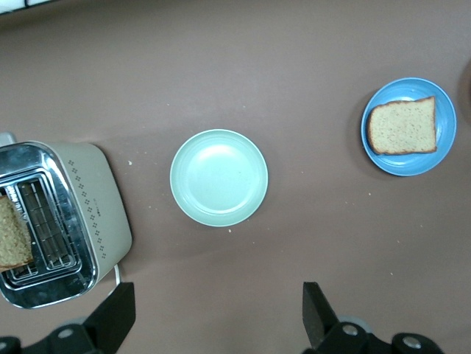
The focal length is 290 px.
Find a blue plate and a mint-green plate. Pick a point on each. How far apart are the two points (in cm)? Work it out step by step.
Blue plate: at (408, 164), depth ≈ 60.3 cm
Mint-green plate: at (218, 177), depth ≈ 59.8 cm
Offset across the image ≈ 40.5 cm
Depth offset = 60.3 − 59.8 = 0.5 cm
Straight-line distance = √(offset across the image² + depth offset²) = √(40.5² + 0.5²) = 40.5 cm
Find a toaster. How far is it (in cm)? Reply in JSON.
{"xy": [103, 214], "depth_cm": 49.8}
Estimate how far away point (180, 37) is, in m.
0.570
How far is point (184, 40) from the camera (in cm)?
57.1
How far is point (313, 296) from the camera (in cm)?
13.1
